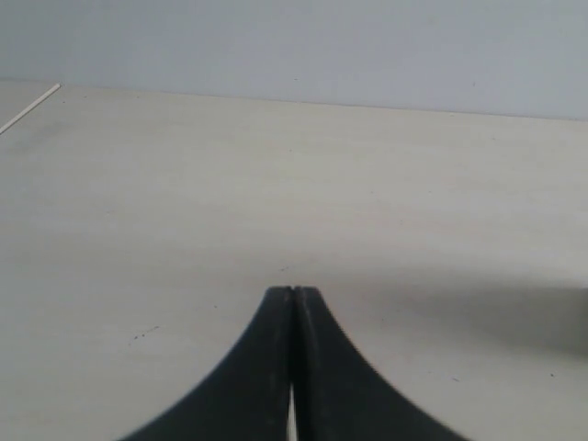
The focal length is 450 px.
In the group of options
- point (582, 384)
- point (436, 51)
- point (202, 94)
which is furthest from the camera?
point (202, 94)

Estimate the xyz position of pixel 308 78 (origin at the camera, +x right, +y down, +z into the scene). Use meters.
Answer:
(0.022, -0.171, 0.639)

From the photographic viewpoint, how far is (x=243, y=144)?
54.7 centimetres

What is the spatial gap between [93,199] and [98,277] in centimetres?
11.1

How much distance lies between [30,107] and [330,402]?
65.0 centimetres

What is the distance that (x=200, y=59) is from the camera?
631 millimetres

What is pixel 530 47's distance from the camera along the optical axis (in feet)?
1.970

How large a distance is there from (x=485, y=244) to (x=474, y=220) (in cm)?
3.5

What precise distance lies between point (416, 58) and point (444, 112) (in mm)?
92

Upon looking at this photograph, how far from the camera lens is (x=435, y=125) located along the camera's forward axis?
2.038 ft

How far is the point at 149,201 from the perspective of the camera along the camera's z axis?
0.444 m

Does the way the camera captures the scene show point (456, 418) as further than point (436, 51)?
No

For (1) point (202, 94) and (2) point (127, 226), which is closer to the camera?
(2) point (127, 226)

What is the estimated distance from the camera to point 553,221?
45.3cm

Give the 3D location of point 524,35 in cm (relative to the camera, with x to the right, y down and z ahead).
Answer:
(30.0, -21.3, 59.2)

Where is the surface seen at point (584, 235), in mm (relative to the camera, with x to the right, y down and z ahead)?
(280, 34, 437)

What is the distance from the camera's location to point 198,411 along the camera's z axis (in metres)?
0.064

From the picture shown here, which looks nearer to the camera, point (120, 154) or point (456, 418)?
point (456, 418)

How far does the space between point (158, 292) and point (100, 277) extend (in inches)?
1.96

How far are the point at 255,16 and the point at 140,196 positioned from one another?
0.294 m

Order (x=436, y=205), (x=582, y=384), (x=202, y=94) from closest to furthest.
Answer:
(x=582, y=384), (x=436, y=205), (x=202, y=94)

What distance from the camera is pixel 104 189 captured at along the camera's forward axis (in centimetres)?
45.6

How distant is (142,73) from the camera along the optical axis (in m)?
0.648
